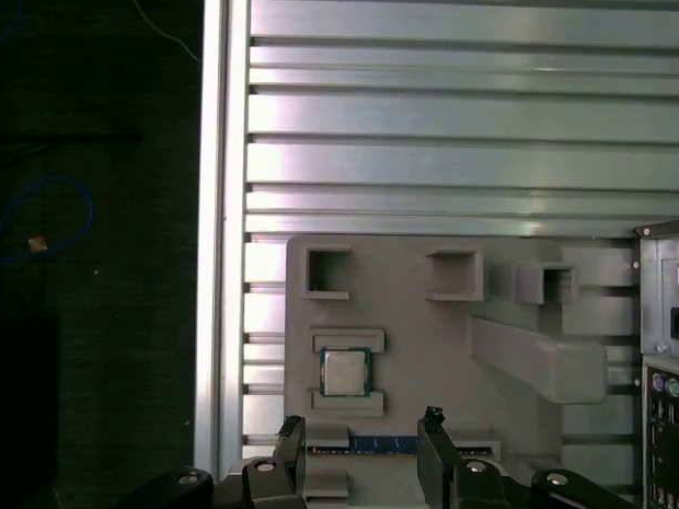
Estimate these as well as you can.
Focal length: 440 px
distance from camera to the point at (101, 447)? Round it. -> The camera is 116 cm from the point at (101, 447).
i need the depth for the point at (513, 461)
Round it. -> It's roughly 33 cm from the lens.
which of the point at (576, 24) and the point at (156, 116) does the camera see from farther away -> Farther: the point at (156, 116)
